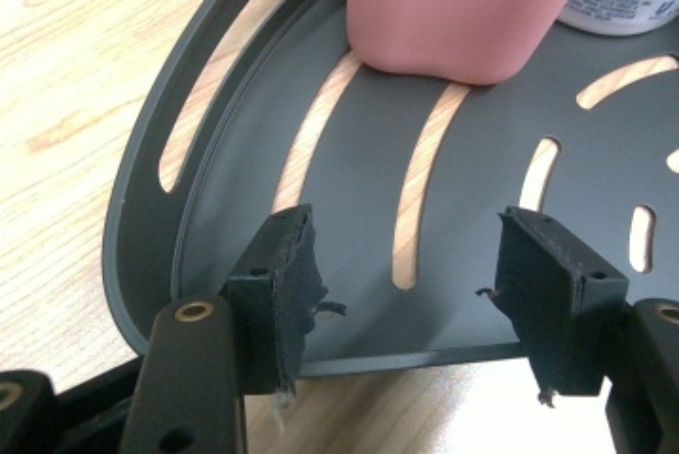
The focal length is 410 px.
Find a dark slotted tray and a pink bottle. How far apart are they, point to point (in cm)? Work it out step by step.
Dark slotted tray: pixel (179, 234), depth ~ 12.4 cm
Pink bottle: pixel (463, 40), depth ~ 13.3 cm
Gap in the image plane ~ 10.8 cm
Depth gap = 13.3 - 12.4 = 0.9 cm
Distance = sqrt(gap in the image plane**2 + depth gap**2) = sqrt(10.8**2 + 0.9**2) = 10.8 cm
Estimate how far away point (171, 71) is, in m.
0.101
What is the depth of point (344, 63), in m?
0.156
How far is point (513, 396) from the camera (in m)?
0.121
